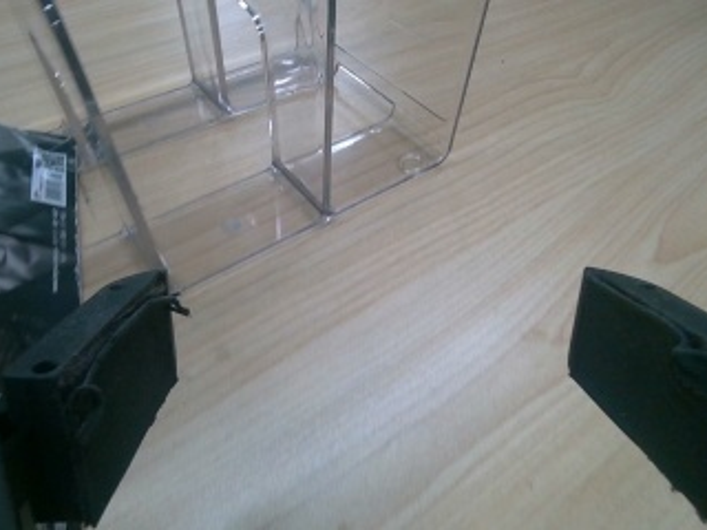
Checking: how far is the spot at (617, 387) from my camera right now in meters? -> 0.086m or so.
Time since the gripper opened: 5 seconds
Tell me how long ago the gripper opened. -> 5 seconds ago
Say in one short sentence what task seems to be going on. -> A robot gripper with open jaws seems to be getting ready to handle items on a table.
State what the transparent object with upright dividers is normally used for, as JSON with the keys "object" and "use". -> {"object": "clear divider rack", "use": "holding and organising items in separate sections"}
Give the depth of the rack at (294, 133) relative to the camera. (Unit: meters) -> It's 0.271m away.
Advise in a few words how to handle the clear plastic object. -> Grip gently to avoid cracking or scratching it.
